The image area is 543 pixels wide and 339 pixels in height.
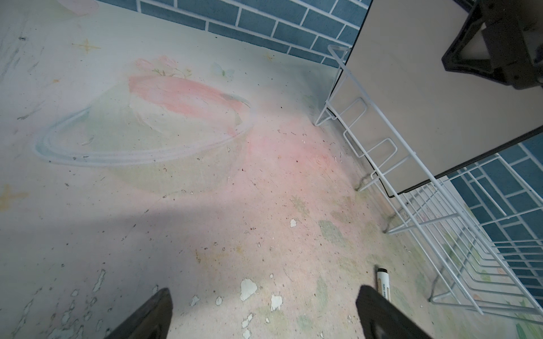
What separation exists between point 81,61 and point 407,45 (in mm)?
433

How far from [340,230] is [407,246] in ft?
0.479

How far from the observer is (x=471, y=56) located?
0.554 ft

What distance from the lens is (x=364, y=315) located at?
8.6 cm

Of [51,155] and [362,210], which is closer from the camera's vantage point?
[51,155]

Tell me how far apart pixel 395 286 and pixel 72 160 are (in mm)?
442

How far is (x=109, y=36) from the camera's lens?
0.960 ft

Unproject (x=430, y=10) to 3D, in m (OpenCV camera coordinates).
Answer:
(0.195, -0.192, 0.224)

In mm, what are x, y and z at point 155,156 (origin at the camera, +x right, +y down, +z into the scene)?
(-134, -33, 235)

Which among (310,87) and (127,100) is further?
(310,87)

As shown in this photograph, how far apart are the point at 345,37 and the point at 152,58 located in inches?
19.71

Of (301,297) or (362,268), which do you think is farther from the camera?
(362,268)

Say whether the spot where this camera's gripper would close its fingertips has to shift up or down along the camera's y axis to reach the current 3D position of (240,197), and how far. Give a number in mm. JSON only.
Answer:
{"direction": "up", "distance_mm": 35}

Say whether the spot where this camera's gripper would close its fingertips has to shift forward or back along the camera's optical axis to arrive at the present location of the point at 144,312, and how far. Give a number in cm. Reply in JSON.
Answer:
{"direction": "back", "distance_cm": 1.8}

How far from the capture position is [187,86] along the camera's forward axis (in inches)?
12.11

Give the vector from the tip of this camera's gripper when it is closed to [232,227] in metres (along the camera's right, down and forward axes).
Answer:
(-0.038, -0.002, 0.139)

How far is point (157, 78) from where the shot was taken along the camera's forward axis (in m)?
0.291

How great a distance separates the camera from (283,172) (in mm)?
303

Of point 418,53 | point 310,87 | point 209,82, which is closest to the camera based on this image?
point 418,53

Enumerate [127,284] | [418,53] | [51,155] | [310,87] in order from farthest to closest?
[310,87] > [418,53] > [51,155] > [127,284]

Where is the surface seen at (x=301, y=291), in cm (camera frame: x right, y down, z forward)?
(4.5, 12.0, 23.0)

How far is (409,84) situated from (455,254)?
0.321m

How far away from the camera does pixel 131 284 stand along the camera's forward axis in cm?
17.4

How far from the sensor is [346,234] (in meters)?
0.296

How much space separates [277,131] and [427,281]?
34.7 cm

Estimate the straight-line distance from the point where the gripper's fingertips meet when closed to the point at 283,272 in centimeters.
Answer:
14.8

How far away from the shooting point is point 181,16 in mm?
387
